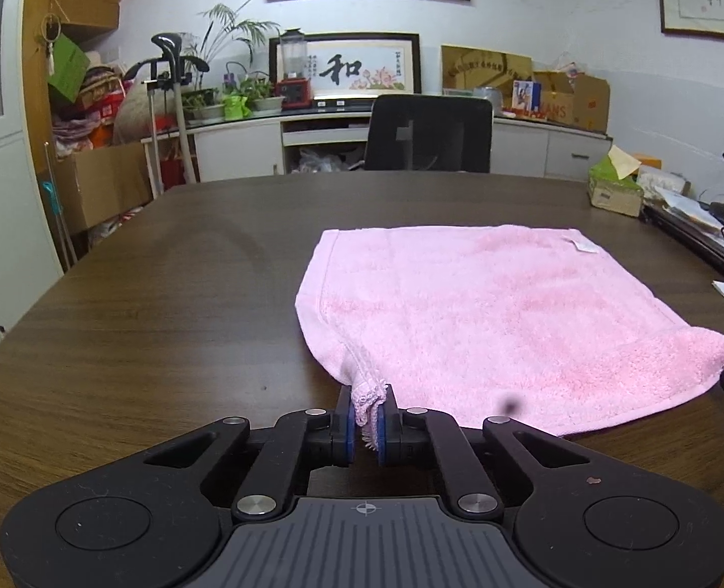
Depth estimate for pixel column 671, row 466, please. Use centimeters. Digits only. 14.4
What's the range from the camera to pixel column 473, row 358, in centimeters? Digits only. 23.3
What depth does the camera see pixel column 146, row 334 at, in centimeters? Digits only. 26.5
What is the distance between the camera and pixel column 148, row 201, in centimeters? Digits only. 163.1
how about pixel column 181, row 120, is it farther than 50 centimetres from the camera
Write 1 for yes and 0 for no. 1
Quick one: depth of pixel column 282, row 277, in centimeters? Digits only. 33.9
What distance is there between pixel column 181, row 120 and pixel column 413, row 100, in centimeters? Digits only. 90.8
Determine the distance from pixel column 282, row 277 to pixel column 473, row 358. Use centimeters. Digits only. 18.8
